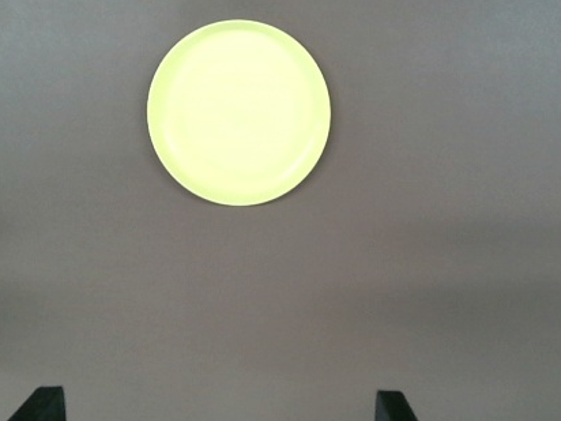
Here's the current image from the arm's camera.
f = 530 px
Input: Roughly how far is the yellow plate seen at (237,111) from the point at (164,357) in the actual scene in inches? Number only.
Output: 11.2
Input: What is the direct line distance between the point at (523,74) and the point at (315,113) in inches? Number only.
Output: 8.5
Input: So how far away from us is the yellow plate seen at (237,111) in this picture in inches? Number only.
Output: 21.2
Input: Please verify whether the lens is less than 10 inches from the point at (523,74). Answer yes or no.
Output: No.
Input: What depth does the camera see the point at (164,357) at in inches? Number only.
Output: 23.2
